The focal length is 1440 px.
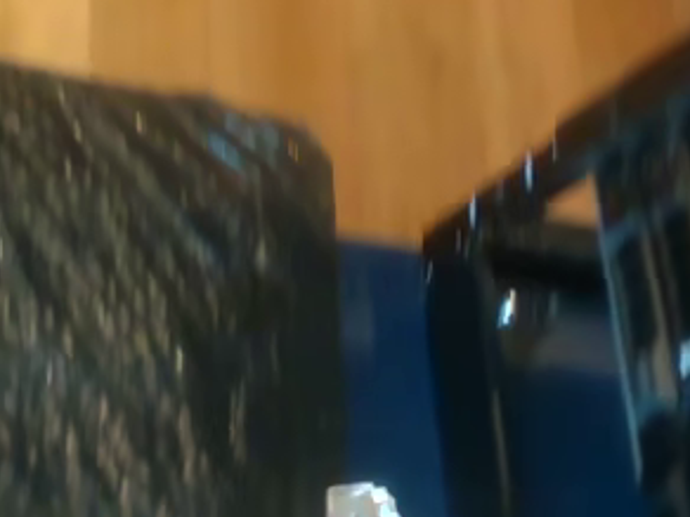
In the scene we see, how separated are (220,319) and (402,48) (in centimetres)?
141.2

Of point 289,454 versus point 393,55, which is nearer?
point 289,454

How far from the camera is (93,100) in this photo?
22.82 inches

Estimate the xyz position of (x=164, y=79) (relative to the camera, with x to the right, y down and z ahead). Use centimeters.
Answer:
(-21.5, -21.4, 174.4)

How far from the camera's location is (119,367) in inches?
21.45

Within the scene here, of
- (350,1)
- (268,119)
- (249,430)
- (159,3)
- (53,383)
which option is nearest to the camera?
(53,383)

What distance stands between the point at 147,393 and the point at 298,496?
75 mm

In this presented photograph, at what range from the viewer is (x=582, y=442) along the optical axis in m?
0.67

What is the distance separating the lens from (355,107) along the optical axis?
1873mm

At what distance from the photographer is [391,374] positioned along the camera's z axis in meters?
0.67

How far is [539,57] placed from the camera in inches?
81.94

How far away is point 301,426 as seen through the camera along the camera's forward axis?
0.58m

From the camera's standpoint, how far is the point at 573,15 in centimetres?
215.1

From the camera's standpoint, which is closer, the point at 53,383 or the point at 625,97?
the point at 53,383

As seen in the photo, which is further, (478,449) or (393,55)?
(393,55)

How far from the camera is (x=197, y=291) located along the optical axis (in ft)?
1.88

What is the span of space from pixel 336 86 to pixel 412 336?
3.970ft

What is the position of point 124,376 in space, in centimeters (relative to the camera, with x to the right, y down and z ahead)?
(-8.3, 4.5, 54.5)

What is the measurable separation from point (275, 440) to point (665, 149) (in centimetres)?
19.0

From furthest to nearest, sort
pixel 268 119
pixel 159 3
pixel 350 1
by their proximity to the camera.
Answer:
pixel 350 1 > pixel 159 3 > pixel 268 119

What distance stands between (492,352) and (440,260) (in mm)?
60

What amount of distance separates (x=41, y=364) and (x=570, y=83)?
1.66m

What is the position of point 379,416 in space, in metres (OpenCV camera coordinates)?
(0.016, 0.073, 0.660)
